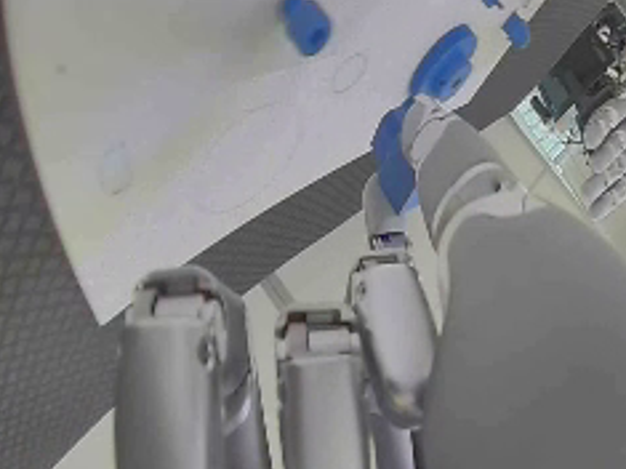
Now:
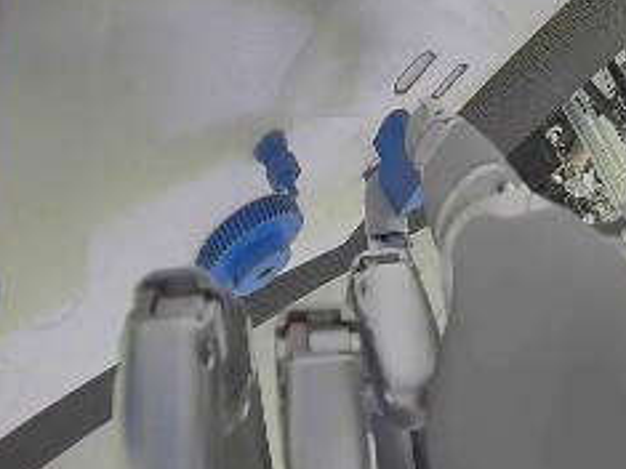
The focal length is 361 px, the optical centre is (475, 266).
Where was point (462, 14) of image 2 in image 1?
out of view
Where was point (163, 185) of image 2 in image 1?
out of view
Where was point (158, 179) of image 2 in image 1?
out of view
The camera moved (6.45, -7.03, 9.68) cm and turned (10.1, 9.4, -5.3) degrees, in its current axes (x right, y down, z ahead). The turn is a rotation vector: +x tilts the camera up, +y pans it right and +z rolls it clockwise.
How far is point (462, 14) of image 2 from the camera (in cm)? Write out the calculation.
Match in image 1: out of view, so can't triangulate
Estimated depth: about 14.9 cm
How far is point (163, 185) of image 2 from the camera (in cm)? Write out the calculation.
Match in image 1: out of view, so can't triangulate
Estimated depth: about 9.6 cm
